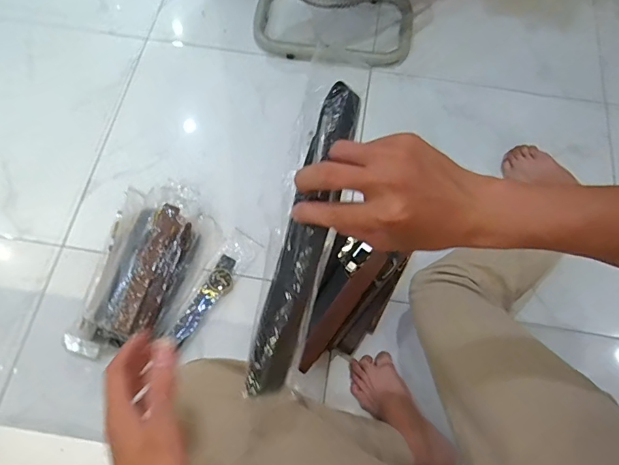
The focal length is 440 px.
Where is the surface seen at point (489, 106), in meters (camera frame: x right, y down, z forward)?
(0.447, -0.314, 1.094)

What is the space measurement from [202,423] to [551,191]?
0.382 meters

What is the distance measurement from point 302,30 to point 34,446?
112.8 centimetres

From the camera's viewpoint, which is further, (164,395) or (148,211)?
(148,211)

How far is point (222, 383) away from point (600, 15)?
134.1 centimetres

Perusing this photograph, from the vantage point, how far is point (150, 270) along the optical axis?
825mm

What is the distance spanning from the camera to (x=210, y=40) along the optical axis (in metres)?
1.171

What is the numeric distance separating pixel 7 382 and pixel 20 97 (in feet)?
2.309

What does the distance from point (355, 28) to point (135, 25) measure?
1.991 ft

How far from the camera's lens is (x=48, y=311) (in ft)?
2.937

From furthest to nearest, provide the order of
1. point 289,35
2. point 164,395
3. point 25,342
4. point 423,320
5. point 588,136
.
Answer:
point 289,35 > point 588,136 > point 25,342 > point 423,320 > point 164,395

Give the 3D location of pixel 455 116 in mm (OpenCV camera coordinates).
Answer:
(371, -294, 1120)

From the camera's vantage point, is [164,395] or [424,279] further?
[424,279]

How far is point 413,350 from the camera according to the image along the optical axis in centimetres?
84.2

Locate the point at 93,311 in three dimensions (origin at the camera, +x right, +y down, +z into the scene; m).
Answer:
(-0.401, 0.146, 0.816)

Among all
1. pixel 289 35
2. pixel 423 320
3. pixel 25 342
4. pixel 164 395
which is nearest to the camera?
pixel 164 395

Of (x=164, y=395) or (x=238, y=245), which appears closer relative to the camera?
(x=164, y=395)

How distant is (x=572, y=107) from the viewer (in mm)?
1053

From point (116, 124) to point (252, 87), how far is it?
1.126 ft

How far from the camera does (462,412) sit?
1.783 ft

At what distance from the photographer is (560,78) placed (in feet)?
3.812

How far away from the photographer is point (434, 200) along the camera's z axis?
32.1 cm

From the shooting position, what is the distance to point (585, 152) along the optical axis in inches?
41.41
